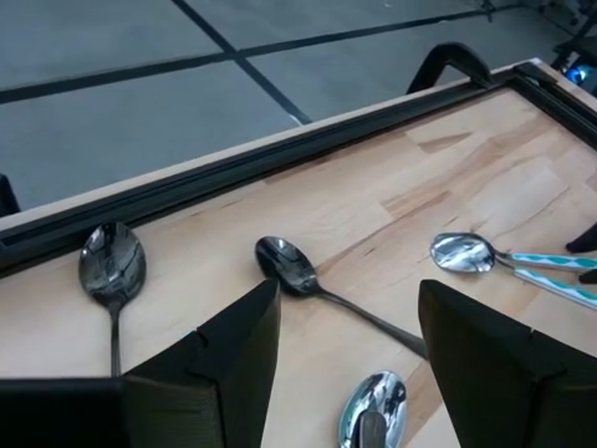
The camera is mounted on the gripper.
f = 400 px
### How much do the fingers need to go left or right to get in line with the silver spoon @ [378, 396] in inches?
right 1.2 in

### Operator question: how far should I jog the arm left/right and up/down to center on the striped handle @ [588, 299] in inches?
right 9.8 in, then down 5.3 in

### From the fingertips, how far forward (along the gripper axis) is the striped handle @ [588, 299] in inches?
9.2 in

### If we only count the gripper's forward direction, how far is the silver spoon @ [378, 396] from the fingertips in inches?
3.9 in

### Figure out if the end effector must move up or down in its own image frame to point at the silver spoon @ [378, 396].
down

### Sideways move to line up with the dark shiny spoon @ [285, 265], please. I need it in inches.
left 1.2 in

